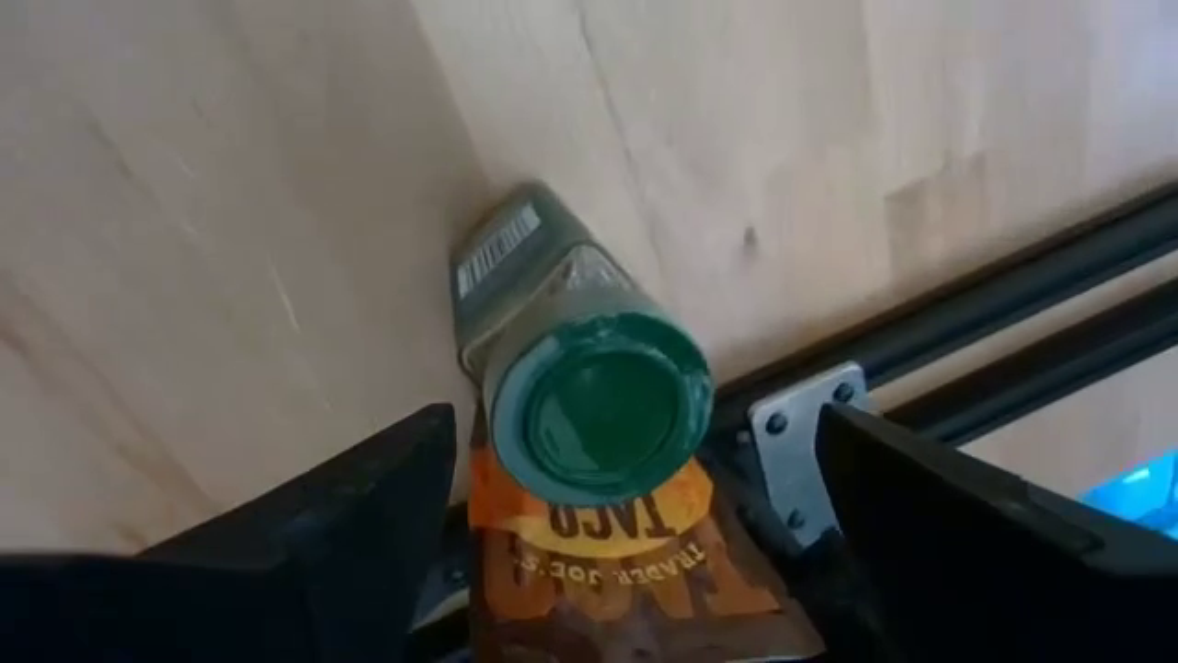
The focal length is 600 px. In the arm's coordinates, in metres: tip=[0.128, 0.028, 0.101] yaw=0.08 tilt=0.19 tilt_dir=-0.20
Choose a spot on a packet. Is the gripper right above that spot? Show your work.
Packet: at (617, 551)
Spot straight below the gripper: (632, 403)
Error right in the picture ≈ 0.002 m
Error up in the picture ≈ -0.052 m
Picture right, in the arm's axes = (cos(yaw), sin(yaw)) = (cos(0.08), sin(0.08)) = (0.997, 0.080)
Picture up, in the arm's axes = (-sin(yaw), cos(yaw)) = (-0.080, 0.997)
Move = error right * picture right + error up * picture up = 0.002 * (0.997, 0.080) + (-0.052) * (-0.080, 0.997) = (0.006, -0.052) m
Target = tip + move = (0.128, 0.028) + (0.006, -0.052) = (0.134, -0.024) m
Distance to move = sqrt(0.006^2 + (-0.052)^2) = 0.052 m
Lined up (within 0.02 m)? 0.052 >= 0.02, so no
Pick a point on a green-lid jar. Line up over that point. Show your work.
Green-lid jar: at (589, 376)
Spot straight below the gripper: (632, 403)
Error right in the picture ≈ -0.008 m
Error up in the picture ≈ 0.007 m
Picture right, in the arm's axes = (cos(yaw), sin(yaw)) = (cos(0.08), sin(0.08)) = (0.997, 0.080)
Picture up, in the arm's axes = (-sin(yaw), cos(yaw)) = (-0.080, 0.997)
Move = error right * picture right + error up * picture up = -0.008 * (0.997, 0.080) + 0.007 * (-0.080, 0.997) = (-0.009, 0.006) m
Target = tip + move = (0.128, 0.028) + (-0.009, 0.006) = (0.119, 0.034) m
Distance to move = sqrt((-0.009)^2 + 0.006^2) = 0.011 m
Lined up before the move (within 0.02 m)? 0.011 < 0.02, so yes
